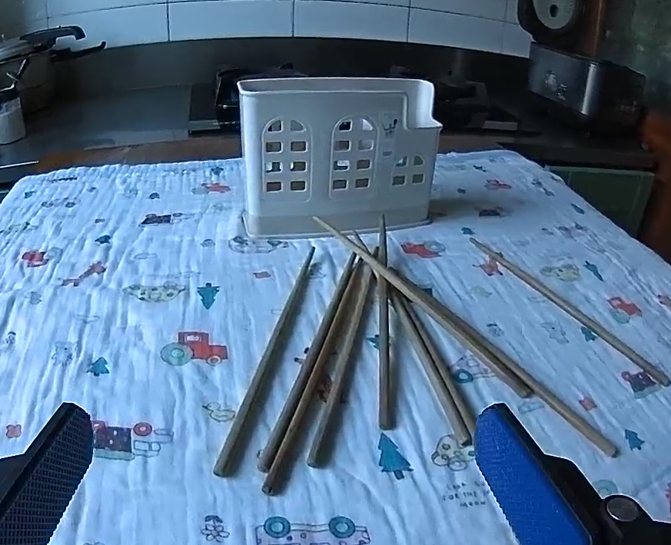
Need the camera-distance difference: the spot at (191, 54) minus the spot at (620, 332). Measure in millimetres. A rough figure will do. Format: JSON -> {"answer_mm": 734}
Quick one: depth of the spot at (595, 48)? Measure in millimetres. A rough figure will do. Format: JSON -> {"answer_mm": 1184}
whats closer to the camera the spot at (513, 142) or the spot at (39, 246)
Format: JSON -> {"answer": "spot at (39, 246)"}
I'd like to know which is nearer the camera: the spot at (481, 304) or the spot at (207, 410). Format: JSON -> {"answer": "spot at (207, 410)"}
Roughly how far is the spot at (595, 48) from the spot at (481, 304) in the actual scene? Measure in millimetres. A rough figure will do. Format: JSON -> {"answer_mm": 1273}
